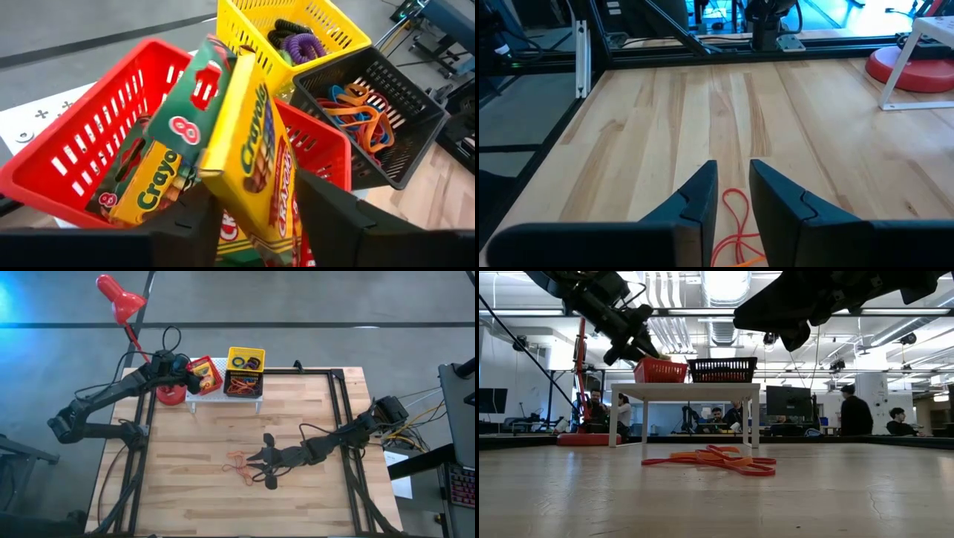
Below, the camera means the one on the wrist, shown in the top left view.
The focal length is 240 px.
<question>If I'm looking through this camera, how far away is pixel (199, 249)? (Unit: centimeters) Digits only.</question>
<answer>6.3</answer>
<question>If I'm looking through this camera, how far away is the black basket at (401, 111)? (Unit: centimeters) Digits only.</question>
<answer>28.5</answer>
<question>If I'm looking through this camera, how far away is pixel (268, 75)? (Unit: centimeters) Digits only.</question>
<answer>22.0</answer>
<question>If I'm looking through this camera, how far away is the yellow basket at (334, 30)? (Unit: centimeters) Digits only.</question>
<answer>30.4</answer>
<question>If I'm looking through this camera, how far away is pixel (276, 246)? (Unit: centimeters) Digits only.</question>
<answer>9.3</answer>
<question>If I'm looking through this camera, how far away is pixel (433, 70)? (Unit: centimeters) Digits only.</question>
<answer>313.1</answer>
